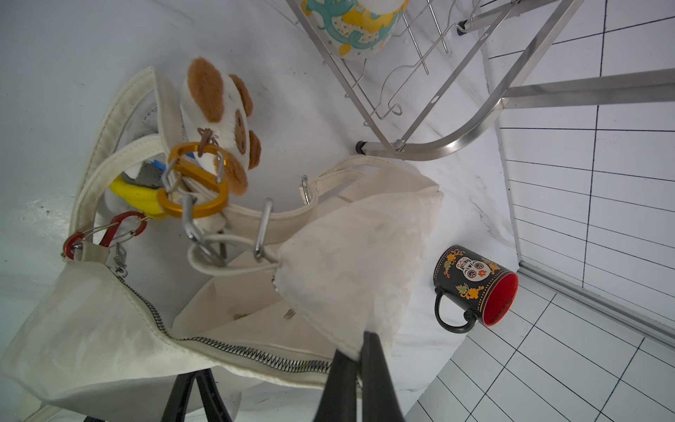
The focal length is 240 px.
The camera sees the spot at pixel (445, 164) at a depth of 40.9 cm.
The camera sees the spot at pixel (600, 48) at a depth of 28.2 cm.
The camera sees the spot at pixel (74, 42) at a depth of 17.3 cm.
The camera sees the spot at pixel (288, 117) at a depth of 26.1 cm.
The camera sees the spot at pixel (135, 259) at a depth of 22.9 cm.
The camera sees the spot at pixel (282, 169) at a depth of 27.4 cm.
